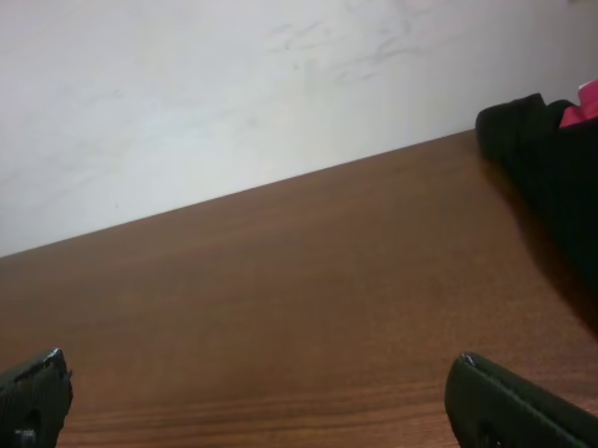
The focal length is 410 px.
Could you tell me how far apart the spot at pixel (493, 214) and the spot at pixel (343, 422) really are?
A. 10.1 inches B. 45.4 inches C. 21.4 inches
A
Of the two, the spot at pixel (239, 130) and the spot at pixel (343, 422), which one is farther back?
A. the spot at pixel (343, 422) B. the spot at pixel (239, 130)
B
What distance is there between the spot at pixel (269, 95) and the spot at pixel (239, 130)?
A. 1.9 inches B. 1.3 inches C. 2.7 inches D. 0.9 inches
C
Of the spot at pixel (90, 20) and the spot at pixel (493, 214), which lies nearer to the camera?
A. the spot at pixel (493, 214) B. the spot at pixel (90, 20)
A
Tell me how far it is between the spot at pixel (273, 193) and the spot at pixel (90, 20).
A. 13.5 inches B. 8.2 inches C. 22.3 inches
A
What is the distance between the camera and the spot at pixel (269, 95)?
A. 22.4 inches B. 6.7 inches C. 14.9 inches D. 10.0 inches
A
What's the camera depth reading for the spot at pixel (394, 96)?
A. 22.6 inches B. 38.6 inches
A
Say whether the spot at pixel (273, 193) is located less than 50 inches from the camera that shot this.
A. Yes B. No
A
